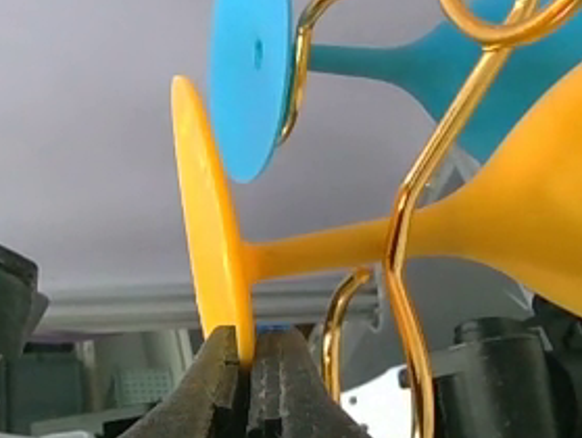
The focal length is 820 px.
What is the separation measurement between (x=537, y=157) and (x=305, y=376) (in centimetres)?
7.5

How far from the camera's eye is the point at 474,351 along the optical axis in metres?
0.442

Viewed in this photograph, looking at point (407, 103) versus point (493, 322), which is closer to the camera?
point (493, 322)

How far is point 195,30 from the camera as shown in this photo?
1.865ft

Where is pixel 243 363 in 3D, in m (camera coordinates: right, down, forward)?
(-0.007, 0.022, 0.122)

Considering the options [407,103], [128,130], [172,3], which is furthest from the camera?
[407,103]

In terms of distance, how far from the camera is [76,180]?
0.650 metres

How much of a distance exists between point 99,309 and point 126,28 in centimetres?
28.3

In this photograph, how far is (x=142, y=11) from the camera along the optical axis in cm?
54.8

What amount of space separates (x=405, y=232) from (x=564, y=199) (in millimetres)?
31

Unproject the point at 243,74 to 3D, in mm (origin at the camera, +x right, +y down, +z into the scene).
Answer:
(-14, -43, 245)

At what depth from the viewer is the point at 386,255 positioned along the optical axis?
16.0 centimetres

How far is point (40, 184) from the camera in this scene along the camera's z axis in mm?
646

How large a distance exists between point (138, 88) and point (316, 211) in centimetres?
22.4

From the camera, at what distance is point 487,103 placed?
26.4 cm

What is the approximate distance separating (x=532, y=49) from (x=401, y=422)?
25.9 centimetres

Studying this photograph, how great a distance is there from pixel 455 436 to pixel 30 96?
367mm

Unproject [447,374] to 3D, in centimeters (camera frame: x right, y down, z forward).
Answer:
(8.7, 8.6, 45.2)

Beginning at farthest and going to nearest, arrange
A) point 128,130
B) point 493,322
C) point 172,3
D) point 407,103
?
point 407,103, point 128,130, point 172,3, point 493,322

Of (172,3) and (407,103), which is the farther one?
(407,103)

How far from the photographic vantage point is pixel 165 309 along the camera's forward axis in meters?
0.758

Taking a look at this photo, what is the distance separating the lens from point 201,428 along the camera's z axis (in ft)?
0.310

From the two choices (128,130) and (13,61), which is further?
(128,130)
